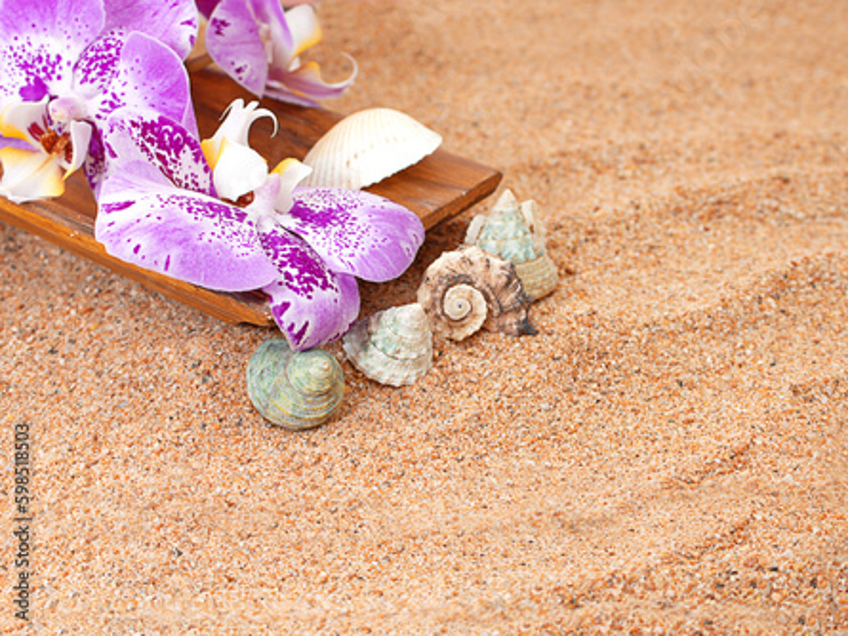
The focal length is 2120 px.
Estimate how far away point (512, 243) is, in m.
0.558
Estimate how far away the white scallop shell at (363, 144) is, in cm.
56.1
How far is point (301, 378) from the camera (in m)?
0.524
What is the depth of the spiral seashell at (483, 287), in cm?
54.7
